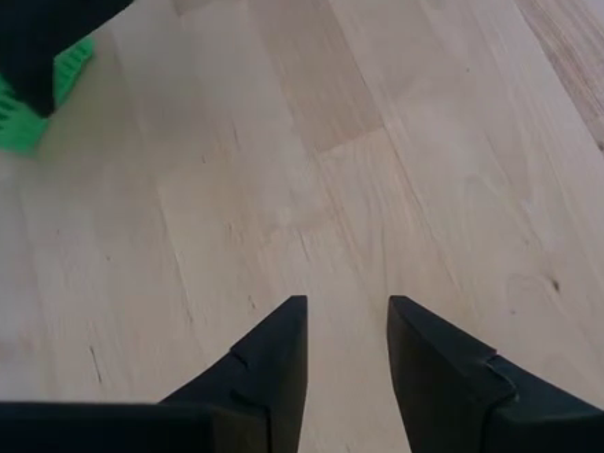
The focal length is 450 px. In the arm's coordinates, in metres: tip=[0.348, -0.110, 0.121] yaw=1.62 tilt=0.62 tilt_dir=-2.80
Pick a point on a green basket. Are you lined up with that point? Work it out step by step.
Green basket: pixel (0, 124)
Going straight down, the gripper lands at: (376, 333)
Gap right in the picture ≈ -0.222 m
Gap up in the picture ≈ 0.129 m
Picture right, in the arm's axes = (cos(yaw), sin(yaw)) = (cos(1.62), sin(1.62)) = (-0.049, 0.999)
Picture up, in the arm's axes = (-sin(yaw), cos(yaw)) = (-0.999, -0.049)
Move = gap right × picture right + gap up × picture up = -0.222 × (-0.049, 0.999) + 0.129 × (-0.999, -0.049) = (-0.118, -0.228) m
Goal = tip + move = (0.348, -0.110) + (-0.118, -0.228) = (0.230, -0.338) m
Distance to move = √((-0.118)² + (-0.228)²) = 0.257 m
Lined up (within 0.02 m)? 0.257 ≥ 0.02, so no
